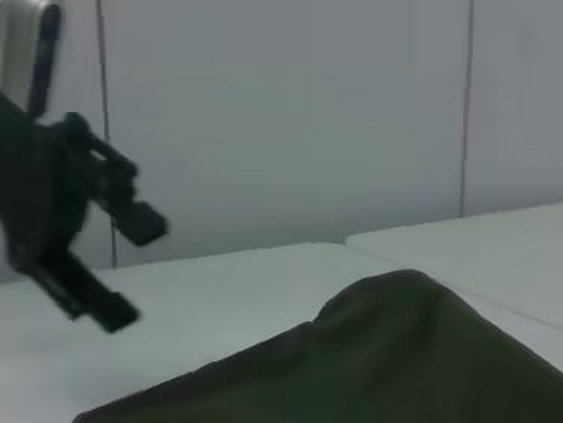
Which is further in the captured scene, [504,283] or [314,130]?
[314,130]

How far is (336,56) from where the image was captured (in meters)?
0.939

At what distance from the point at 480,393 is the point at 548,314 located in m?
0.187

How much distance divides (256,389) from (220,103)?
437 mm

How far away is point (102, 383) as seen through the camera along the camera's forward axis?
55.6cm

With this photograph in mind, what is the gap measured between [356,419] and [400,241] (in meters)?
0.442

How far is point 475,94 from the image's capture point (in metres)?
1.020

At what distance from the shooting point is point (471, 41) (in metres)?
1.001

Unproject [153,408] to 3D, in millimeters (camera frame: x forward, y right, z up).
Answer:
(489, -70, -108)

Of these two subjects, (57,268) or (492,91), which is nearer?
(57,268)

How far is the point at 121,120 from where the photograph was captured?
858 mm

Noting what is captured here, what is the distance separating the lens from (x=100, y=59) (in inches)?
33.05

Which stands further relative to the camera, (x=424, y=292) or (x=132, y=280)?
(x=132, y=280)

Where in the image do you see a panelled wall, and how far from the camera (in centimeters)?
(335,51), 93.7 centimeters

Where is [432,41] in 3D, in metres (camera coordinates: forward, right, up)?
(0.981, 0.159, 0.181)

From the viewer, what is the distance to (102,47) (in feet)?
2.751

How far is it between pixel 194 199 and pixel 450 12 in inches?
13.37

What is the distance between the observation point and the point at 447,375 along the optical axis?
21.01 inches
